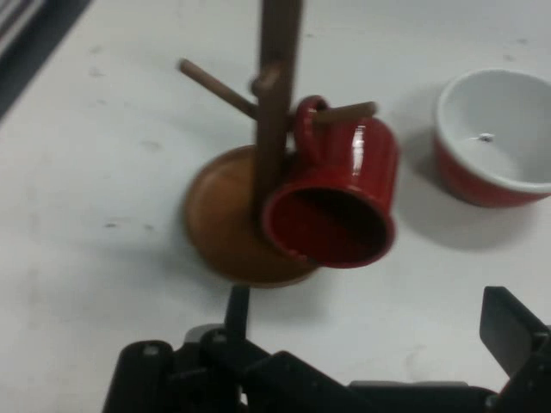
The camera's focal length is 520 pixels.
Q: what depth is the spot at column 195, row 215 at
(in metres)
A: 0.477 metres
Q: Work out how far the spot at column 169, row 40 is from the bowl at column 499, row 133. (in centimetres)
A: 38.0 centimetres
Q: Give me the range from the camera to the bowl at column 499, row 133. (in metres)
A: 0.553 metres
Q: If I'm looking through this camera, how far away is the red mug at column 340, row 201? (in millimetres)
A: 421 millimetres
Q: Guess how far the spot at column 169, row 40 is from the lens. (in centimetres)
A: 60.4 centimetres
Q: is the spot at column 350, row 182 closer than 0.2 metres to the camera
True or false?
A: False
